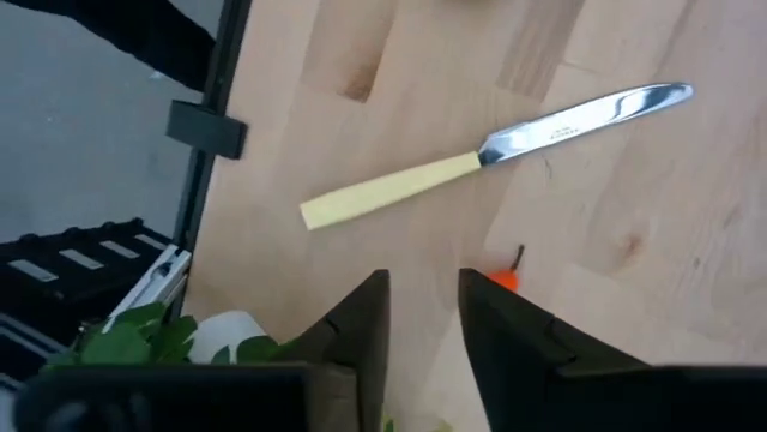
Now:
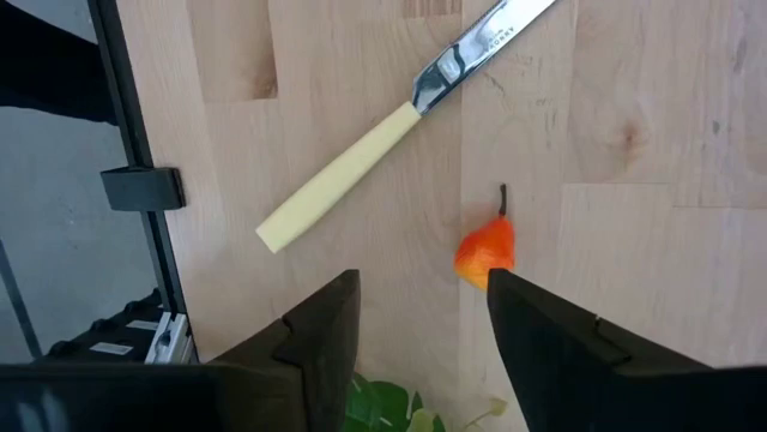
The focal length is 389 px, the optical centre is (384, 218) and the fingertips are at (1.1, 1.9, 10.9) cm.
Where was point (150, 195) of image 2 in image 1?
[212, 137]
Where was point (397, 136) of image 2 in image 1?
[454, 174]
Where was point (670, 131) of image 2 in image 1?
[664, 252]
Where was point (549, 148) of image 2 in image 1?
[570, 230]
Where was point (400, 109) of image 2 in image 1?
[467, 155]
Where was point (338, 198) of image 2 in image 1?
[384, 205]
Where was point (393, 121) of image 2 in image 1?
[457, 162]
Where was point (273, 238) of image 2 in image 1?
[313, 217]
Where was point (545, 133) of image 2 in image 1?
[571, 218]
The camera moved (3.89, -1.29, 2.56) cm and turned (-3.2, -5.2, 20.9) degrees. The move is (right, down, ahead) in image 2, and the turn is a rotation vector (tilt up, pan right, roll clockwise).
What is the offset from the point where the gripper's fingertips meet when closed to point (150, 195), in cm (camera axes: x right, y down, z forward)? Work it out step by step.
Match in image 1: (212, 137)
Lens distortion: small
With the camera's turn undone = (212, 137) rotated by (3.2, 5.2, -20.9) degrees = (230, 177)
Shift in x = 230 - 150 = 80 px
Pixels from centre = 230 - 384 = -154 px
Depth = (focal length · move right - pixels from centre · move ahead) / shift = (389 · 3.89 - (-154) · 2.56) / 80 = (1513.21 - (-394.24)) / 80 = 1907.45 / 80 = 23.8 cm
Right of the camera ≈ -14.5 cm
Down from the camera ≈ -1.5 cm
Offset = (right, down, depth) - fingertips = (-14.5, -1.5, 23.8) - (1.1, 1.9, 10.9) = (-15.6, -3.4, 12.9) cm
Between the fingers? no
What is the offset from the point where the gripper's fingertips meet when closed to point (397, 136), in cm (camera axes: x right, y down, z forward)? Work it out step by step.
Match in image 1: (454, 174)
Lens distortion: small
With the camera's turn undone = (454, 174) rotated by (3.2, 5.2, -20.9) degrees = (466, 122)
Shift in x = 466 - 397 = 69 px
Pixels from centre = 466 - 384 = 82 px
Depth = (focal length · move right - pixels from centre · move ahead) / shift = (389 · 3.89 - 82 · 2.56) / 69 = (1513.21 - 209.92) / 69 = 1303.29 / 69 = 18.9 cm
Right of the camera = (x - centre x) · depth / focal length = (397 - 384) · 18.9 / 389 = 0.6 cm
Down from the camera = (y - centre y) · depth / focal length = (136 - 218) · 18.9 / 389 = -4.0 cm
Offset = (right, down, depth) - fingertips = (0.6, -4.0, 18.9) - (1.1, 1.9, 10.9) = (-0.5, -5.9, 8.0) cm
Between the fingers? no
